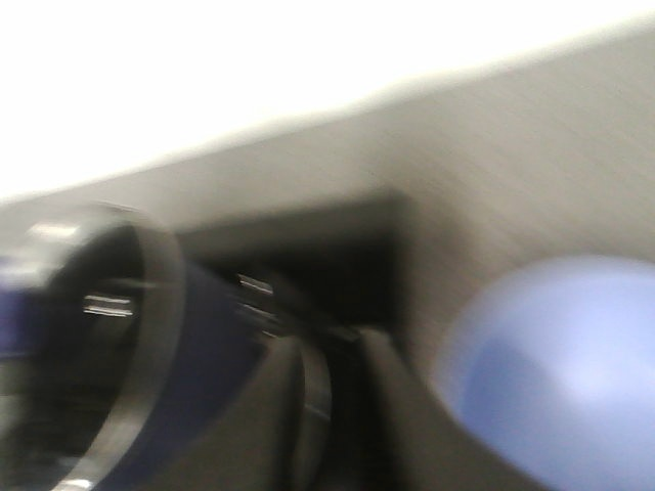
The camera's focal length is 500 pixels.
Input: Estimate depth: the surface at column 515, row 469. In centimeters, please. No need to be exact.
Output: 7
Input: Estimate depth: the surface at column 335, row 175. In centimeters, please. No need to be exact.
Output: 46
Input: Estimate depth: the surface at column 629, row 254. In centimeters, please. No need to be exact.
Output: 31
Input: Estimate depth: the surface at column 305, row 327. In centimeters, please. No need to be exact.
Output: 38
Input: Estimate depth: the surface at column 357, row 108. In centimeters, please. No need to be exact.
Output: 48
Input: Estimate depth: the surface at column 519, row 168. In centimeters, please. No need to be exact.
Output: 38
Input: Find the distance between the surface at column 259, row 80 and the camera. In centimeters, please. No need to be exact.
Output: 47
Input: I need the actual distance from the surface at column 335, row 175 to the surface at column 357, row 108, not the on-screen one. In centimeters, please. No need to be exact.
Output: 7
